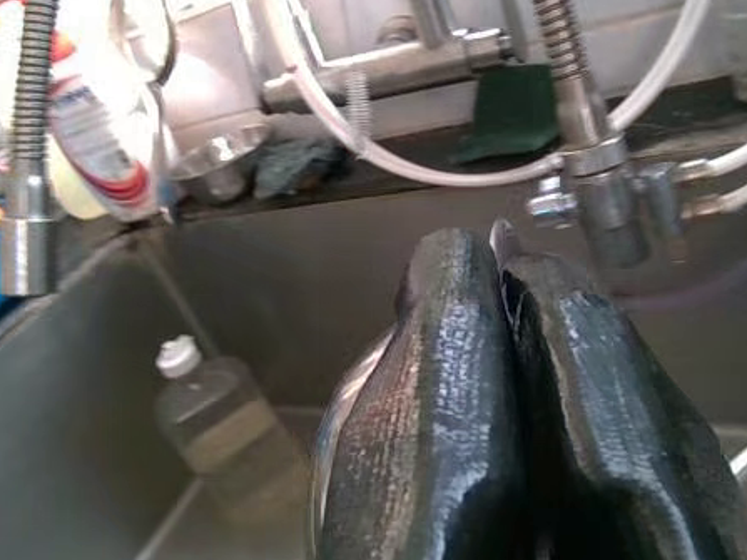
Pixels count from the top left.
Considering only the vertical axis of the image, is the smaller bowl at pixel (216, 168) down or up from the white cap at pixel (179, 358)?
up
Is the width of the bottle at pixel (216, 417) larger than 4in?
no
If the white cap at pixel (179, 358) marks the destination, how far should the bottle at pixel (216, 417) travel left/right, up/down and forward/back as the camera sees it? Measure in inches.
0.8in left, 1.9in up and 0.8in back
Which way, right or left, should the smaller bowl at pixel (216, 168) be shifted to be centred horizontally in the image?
right
